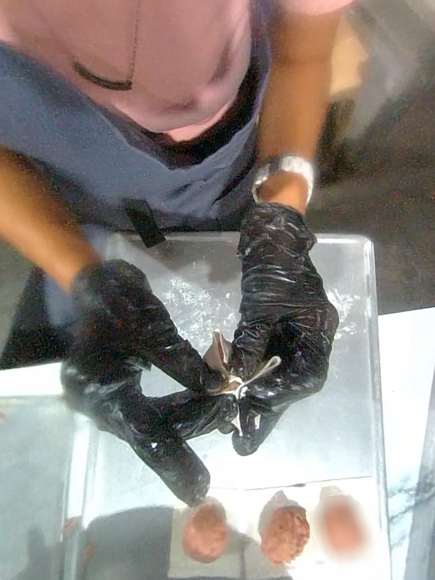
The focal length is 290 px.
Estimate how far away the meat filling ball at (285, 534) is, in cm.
30.4
